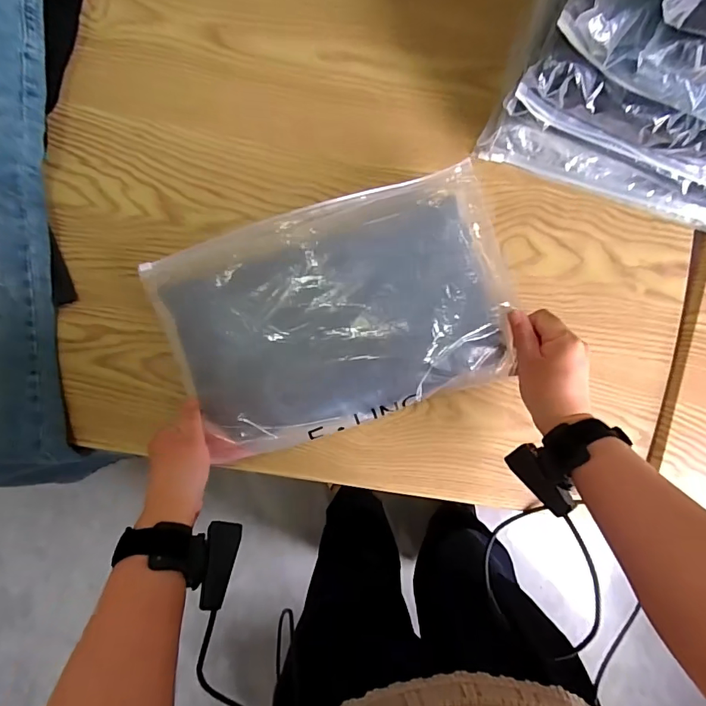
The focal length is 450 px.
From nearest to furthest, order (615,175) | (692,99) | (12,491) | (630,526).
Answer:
(630,526) < (692,99) < (615,175) < (12,491)

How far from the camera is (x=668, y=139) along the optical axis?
1.320 feet

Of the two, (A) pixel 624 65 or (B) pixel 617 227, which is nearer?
(A) pixel 624 65

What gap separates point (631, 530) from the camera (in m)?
0.332

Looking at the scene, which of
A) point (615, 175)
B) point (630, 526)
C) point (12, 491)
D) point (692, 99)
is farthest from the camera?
point (12, 491)

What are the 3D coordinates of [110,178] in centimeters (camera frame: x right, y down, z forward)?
(-26.7, -19.2, 49.8)

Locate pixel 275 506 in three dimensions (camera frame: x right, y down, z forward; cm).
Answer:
(-21.3, 42.3, 124.3)

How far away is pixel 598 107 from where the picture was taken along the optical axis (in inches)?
15.61

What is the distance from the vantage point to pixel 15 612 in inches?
47.19

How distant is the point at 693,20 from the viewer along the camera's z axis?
0.307m

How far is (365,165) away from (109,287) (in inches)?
12.28

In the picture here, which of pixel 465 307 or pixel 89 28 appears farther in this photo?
pixel 89 28

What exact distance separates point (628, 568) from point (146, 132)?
0.615m

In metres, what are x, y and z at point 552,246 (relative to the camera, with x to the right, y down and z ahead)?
(0.221, -0.118, 0.502)

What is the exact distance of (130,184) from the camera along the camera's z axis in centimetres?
50.0

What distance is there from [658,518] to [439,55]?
1.684 feet

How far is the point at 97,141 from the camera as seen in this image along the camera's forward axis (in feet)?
1.631

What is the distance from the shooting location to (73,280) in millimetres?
491

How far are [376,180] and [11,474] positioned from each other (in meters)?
0.530

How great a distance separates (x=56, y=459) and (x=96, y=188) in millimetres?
299

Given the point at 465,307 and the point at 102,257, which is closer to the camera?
the point at 465,307

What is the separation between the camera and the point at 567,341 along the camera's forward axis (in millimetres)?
399
